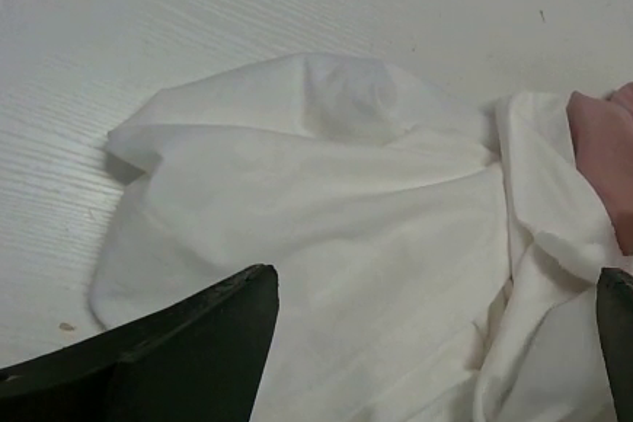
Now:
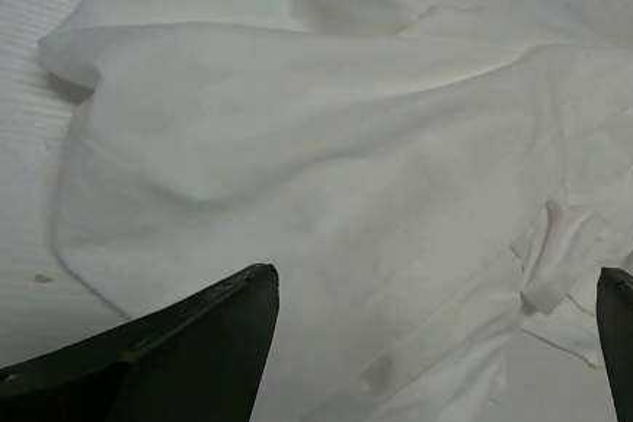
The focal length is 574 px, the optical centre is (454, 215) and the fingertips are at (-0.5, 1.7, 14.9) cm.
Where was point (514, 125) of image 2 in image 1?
[477, 221]
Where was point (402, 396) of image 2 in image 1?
out of view
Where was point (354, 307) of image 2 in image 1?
[340, 365]
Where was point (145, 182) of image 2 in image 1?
[179, 246]
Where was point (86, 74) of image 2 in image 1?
[147, 158]
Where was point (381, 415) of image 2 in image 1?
out of view
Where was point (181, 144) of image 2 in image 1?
[213, 217]
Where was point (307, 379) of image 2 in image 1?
out of view
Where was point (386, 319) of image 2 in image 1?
[367, 376]
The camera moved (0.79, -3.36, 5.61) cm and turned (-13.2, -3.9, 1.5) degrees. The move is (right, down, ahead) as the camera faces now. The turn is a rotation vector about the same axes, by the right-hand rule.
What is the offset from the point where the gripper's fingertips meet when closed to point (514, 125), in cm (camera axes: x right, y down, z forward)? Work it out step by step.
In image 1: (477, 221)
Lens distortion: small
Without the rotation = (477, 221) rotated by (13.2, 3.9, -1.5) degrees = (516, 85)
Parallax in y = 85 − 125 = -40 px
Pixels from centre = 85 − 215 = -130 px
Depth = (focal length × move down − pixels from centre × move ahead) ÷ parallax = (574 × (-3.36) − (-130) × 5.61) ÷ (-40) = (-1928.64 − (-729.3)) ÷ (-40) = -1199.34 ÷ (-40) = 30.0 cm
Right of the camera = (x − centre x) × depth ÷ focal length = (514 − 454) × 30.0 ÷ 574 = 3.1 cm
Down from the camera = (y − centre y) × depth ÷ focal length = (125 − 215) × 30.0 ÷ 574 = -4.7 cm
Offset = (right, down, depth) − fingertips = (3.1, -4.7, 30.0) − (-0.5, 1.7, 14.9) = (3.6, -6.4, 15.1) cm
If I closed now, would that point be between the fingertips? no
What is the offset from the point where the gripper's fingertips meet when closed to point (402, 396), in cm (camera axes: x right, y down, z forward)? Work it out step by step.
In image 1: out of view, so can't triangulate
Depth by eye ≈ 28.0 cm
Right of the camera = (x − centre x) × depth ÷ focal length = (402 − 454) × 28.0 ÷ 574 = -2.5 cm
Down from the camera = (y − centre y) × depth ÷ focal length = (396 − 215) × 28.0 ÷ 574 = 8.8 cm
Offset = (right, down, depth) − fingertips = (-2.5, 8.8, 28.0) − (-0.5, 1.7, 14.9) = (-2.0, 7.1, 13.1) cm
If I closed now, would that point be between the fingertips? no
